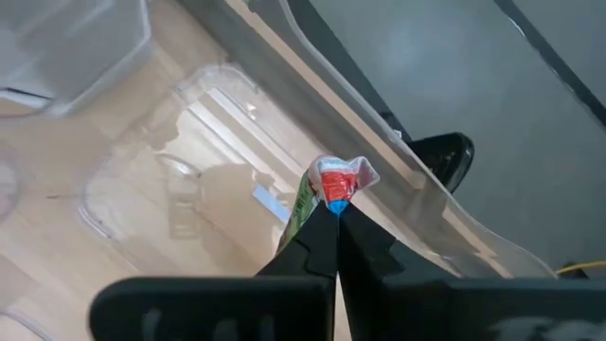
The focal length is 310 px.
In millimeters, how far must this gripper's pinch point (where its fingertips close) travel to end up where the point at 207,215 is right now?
126

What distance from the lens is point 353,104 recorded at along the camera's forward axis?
22.4 cm

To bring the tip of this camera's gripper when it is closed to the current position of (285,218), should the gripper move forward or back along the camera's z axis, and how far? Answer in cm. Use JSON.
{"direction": "forward", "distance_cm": 11.1}

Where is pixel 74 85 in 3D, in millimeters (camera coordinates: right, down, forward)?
(-135, -50, 180)

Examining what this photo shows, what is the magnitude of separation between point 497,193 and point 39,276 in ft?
4.938

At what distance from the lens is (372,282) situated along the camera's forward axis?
0.215 feet

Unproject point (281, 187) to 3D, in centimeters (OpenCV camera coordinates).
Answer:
(-1.4, 1.3, 22.2)

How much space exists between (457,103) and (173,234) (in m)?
1.348

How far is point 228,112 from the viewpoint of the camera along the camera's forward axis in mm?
216

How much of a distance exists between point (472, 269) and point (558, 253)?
1545mm

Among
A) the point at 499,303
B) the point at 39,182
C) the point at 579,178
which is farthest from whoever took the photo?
the point at 579,178

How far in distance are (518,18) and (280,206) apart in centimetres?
169.9

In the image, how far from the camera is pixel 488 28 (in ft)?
4.408

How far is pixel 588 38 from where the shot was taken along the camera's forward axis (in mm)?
1492

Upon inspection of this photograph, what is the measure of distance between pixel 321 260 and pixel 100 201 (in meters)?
0.186

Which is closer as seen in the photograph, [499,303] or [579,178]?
[499,303]

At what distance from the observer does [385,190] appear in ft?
0.773

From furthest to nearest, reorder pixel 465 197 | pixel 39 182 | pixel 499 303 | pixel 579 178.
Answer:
1. pixel 579 178
2. pixel 465 197
3. pixel 39 182
4. pixel 499 303

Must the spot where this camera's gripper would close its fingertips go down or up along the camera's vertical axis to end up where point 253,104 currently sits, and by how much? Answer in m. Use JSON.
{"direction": "up", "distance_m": 0.065}

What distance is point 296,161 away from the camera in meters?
0.225

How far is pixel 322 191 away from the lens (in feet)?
0.334

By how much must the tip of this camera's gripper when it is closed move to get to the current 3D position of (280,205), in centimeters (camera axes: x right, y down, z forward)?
(-2.5, 0.7, 11.1)

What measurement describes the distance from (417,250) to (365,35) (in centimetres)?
113.8

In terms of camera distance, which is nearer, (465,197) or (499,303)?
(499,303)

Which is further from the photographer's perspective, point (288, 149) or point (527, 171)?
point (527, 171)

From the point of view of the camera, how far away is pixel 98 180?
19.5 centimetres

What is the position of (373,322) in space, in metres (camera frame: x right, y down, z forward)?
(0.016, 0.033, 0.066)
